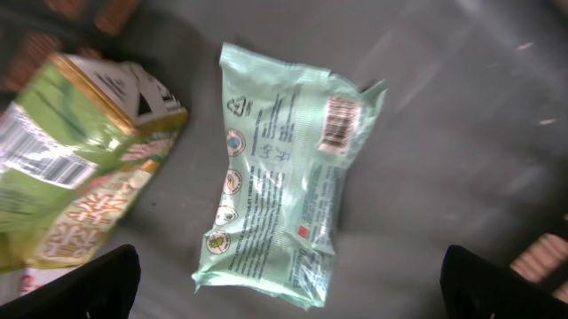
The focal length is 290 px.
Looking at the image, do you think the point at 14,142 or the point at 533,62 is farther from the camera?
the point at 533,62

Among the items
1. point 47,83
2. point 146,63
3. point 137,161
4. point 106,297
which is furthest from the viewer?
point 146,63

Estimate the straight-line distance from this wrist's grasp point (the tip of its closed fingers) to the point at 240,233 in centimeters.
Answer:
5.7

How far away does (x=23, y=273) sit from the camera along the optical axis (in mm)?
142

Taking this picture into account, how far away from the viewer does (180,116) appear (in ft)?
0.475

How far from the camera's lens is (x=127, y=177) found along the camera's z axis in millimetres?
145

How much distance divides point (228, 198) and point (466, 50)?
5.66 inches

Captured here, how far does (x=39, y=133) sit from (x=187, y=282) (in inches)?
4.77

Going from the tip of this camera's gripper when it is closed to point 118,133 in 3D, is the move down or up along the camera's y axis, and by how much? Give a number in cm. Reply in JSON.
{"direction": "up", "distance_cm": 4.4}

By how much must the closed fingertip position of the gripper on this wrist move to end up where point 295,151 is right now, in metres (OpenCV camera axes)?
(0.006, -0.038, 0.049)

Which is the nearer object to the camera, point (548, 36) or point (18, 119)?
point (18, 119)

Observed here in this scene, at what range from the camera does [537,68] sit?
0.145 meters

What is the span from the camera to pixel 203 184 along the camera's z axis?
16.9cm

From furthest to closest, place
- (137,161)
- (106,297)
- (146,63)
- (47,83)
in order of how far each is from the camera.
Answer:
(146,63)
(137,161)
(47,83)
(106,297)

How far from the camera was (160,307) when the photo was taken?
188 mm

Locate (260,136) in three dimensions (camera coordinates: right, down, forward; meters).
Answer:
(-0.012, -0.012, 0.143)

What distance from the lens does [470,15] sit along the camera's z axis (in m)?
0.143

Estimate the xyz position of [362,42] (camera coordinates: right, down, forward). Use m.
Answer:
(0.040, -0.061, 0.149)

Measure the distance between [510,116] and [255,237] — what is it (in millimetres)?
149

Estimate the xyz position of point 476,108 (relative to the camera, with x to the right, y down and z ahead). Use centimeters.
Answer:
(10.2, -2.8, 15.2)

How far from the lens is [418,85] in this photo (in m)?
0.152

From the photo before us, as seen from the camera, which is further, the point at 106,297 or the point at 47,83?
the point at 47,83

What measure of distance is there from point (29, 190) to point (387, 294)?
0.191m

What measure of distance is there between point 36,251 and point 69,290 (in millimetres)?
110

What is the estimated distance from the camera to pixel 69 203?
0.135m

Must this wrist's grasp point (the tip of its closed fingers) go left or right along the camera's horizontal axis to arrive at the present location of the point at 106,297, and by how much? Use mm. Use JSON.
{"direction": "left", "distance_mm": 47}

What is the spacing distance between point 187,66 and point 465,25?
145mm
